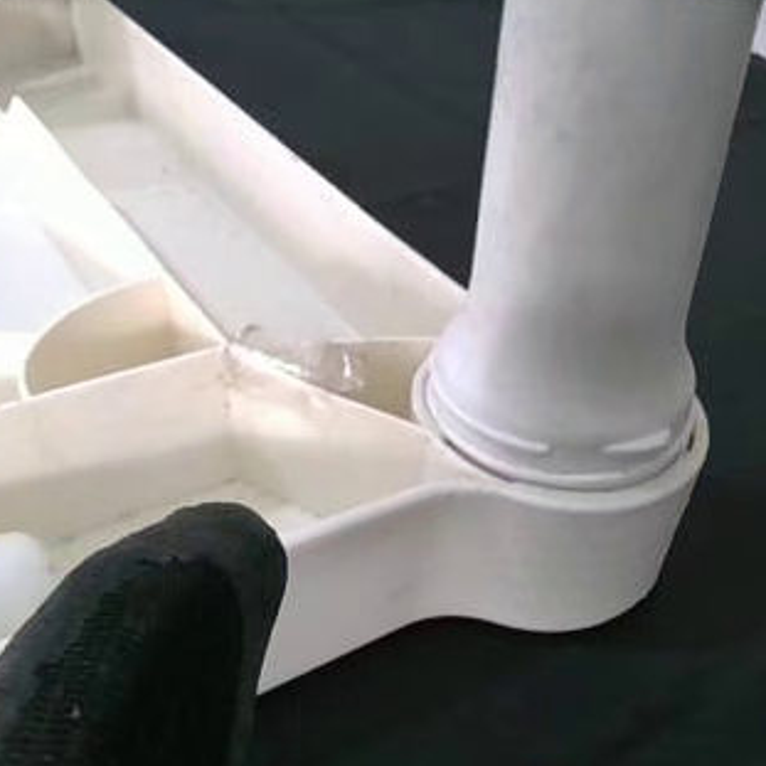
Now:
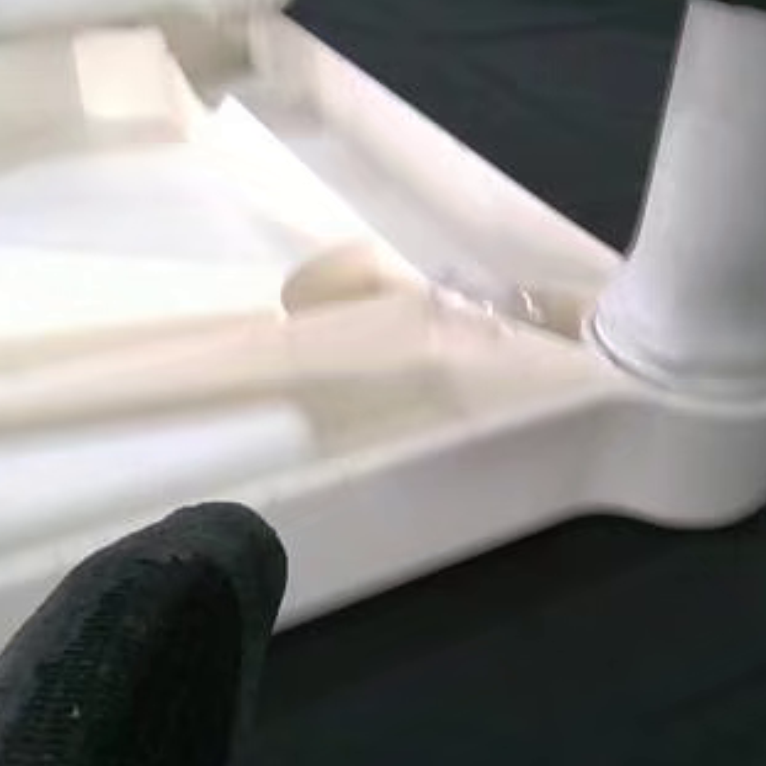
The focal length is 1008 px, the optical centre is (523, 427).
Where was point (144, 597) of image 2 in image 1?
on the gripper
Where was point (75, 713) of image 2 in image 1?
on the gripper
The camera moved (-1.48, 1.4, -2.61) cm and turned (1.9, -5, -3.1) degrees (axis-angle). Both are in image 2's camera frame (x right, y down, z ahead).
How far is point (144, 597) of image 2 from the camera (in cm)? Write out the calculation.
Same point in image 1: it moves with the camera, so can't triangulate
Estimated depth: about 7.4 cm
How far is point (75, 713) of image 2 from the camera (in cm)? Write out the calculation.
Same point in image 1: it moves with the camera, so can't triangulate
Estimated depth: about 6.5 cm
